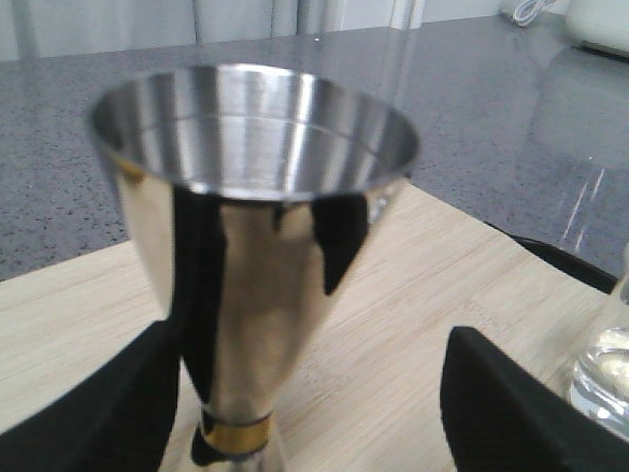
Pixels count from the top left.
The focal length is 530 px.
Query: Drawing a vertical line through the polished steel jigger, how many of the pouring lip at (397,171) and the polished steel jigger lie strictly to its left in the picture: one or none?
Result: none
Query: Would it be wrong to deny that the pouring lip is to the right of the polished steel jigger, from the camera's perspective?
Result: yes
